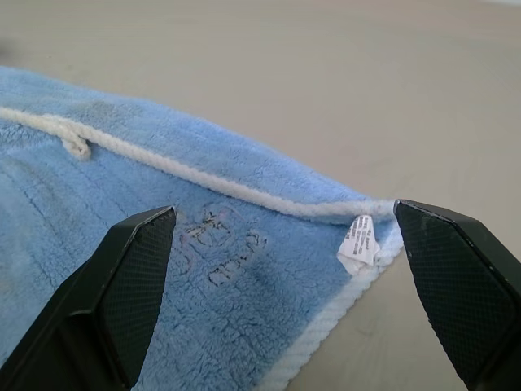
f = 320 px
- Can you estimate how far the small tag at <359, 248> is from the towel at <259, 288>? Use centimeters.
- Around 5.1cm
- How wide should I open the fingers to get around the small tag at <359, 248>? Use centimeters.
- Around 1.7cm
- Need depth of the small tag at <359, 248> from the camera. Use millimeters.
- Around 151mm
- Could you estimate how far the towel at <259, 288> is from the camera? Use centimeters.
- Around 14.5cm
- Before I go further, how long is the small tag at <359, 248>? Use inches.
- Around 1.0in
